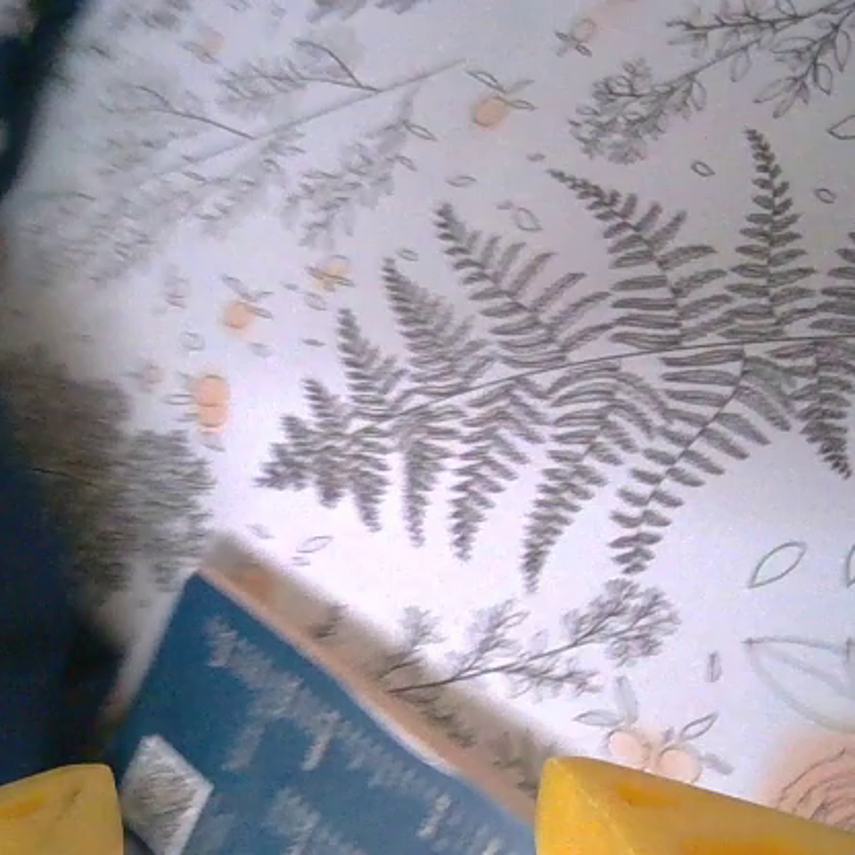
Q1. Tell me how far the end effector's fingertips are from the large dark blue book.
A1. 0.115 metres

